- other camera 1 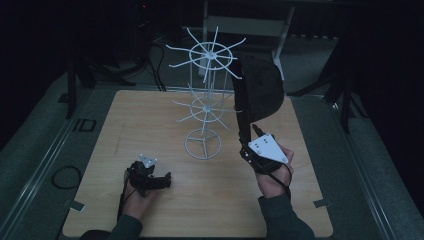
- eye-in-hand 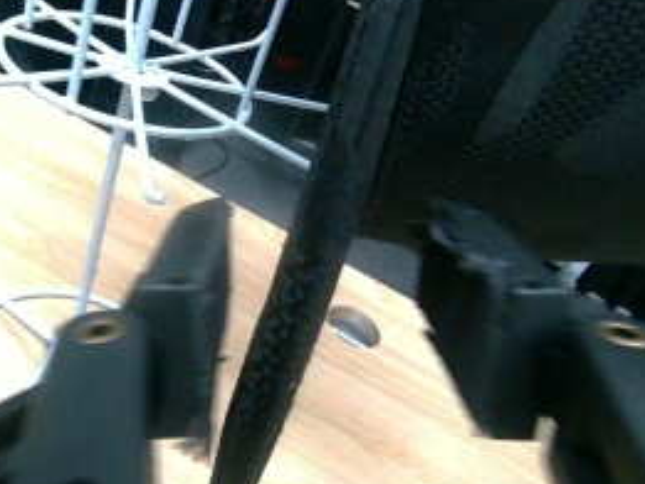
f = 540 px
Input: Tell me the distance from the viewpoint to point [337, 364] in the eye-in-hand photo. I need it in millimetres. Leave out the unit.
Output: 424
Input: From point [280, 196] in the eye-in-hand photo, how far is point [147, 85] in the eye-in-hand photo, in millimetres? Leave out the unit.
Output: 1756
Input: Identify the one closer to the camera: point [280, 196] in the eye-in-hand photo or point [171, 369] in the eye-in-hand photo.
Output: point [171, 369] in the eye-in-hand photo
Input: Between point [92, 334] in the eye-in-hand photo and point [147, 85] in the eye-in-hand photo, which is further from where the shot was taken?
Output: point [147, 85] in the eye-in-hand photo
